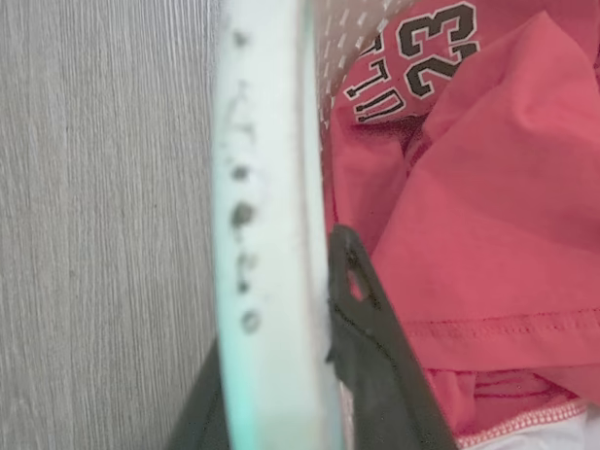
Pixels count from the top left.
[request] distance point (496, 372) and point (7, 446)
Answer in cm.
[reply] Just about 36.7cm.
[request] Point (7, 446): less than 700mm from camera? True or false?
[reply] True.
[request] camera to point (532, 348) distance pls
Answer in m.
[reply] I'd say 0.148m.
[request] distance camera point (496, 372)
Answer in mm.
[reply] Close to 164mm.
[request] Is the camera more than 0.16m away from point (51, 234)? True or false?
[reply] True.
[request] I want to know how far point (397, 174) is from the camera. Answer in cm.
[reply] Close to 17.6cm.
